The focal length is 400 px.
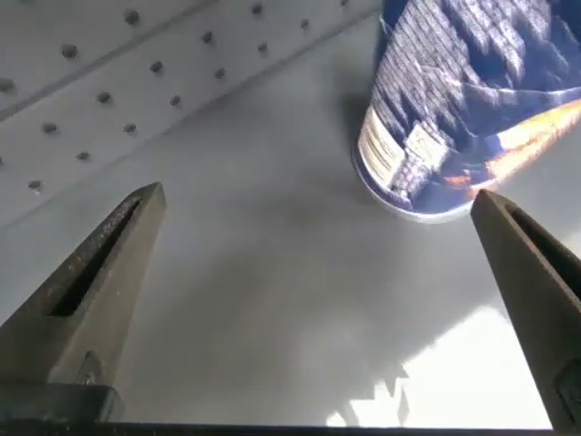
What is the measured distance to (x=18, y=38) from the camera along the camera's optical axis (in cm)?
12.1

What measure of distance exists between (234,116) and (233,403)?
0.132 meters

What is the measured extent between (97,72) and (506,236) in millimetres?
149

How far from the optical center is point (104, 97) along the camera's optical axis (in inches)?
6.22

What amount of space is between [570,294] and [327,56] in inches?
6.55

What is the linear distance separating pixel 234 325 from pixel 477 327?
0.104 meters

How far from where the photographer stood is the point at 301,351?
6.40 inches

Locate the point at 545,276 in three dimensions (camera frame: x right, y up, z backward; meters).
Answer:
(0.058, -0.013, -0.090)

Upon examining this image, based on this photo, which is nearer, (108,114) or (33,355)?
(33,355)

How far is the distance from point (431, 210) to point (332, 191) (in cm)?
4.5

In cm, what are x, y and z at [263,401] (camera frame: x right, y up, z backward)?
(-1.1, -7.3, -15.6)

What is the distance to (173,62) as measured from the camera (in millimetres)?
165

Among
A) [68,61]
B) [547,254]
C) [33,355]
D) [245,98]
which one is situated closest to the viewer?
[33,355]

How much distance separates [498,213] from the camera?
4.39 inches

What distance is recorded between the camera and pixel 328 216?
0.182 metres

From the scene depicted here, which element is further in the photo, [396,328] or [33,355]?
[396,328]

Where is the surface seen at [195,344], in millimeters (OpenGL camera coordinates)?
(-40, -53, -164)

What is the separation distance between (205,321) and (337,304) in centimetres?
5.7

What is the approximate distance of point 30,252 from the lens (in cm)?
17.9

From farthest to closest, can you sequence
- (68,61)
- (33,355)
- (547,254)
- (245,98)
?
(245,98) > (68,61) > (547,254) > (33,355)

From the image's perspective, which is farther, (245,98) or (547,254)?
(245,98)

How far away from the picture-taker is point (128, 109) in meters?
0.171

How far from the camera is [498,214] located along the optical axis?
11.2cm
